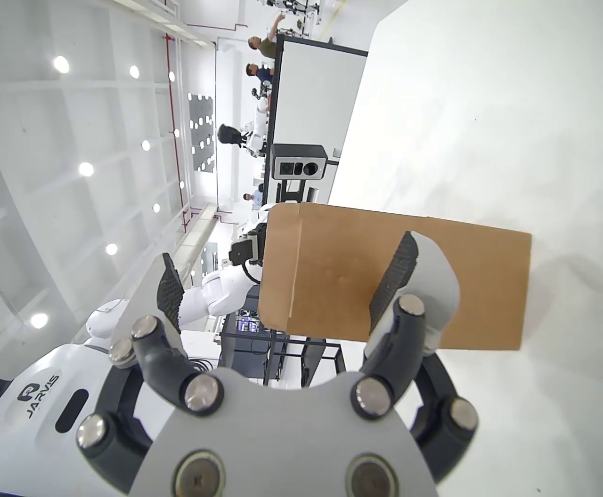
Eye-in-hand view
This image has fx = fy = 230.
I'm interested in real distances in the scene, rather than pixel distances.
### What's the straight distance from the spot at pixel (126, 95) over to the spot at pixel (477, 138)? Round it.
About 585 centimetres.

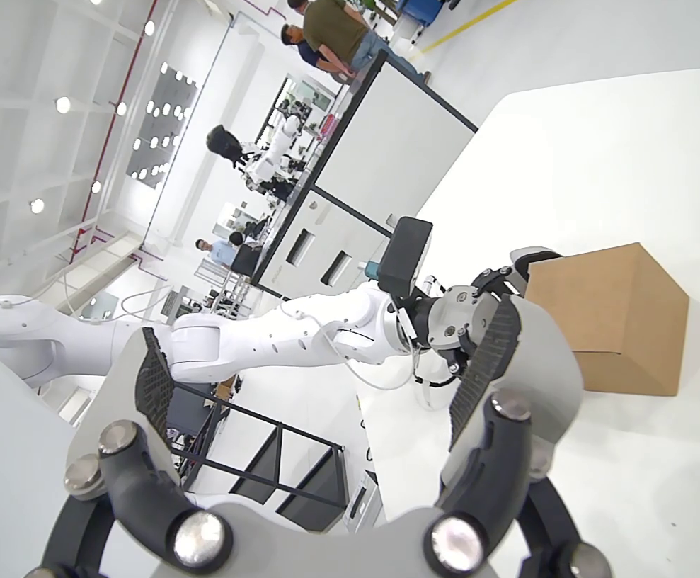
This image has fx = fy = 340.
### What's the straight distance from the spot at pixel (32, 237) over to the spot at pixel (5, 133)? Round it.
About 143 centimetres.

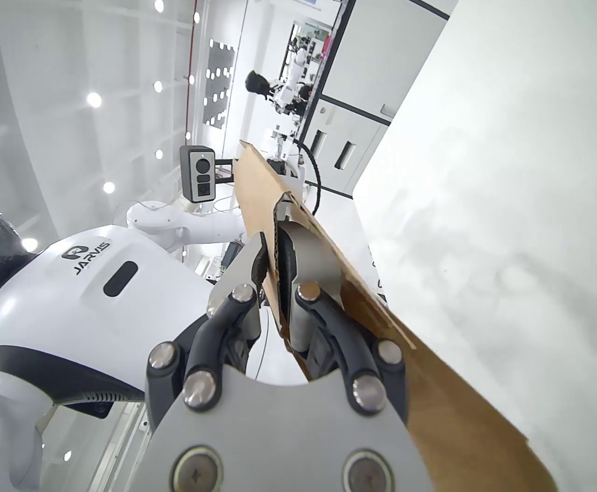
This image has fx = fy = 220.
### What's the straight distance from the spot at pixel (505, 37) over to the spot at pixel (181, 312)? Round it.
About 69 centimetres.

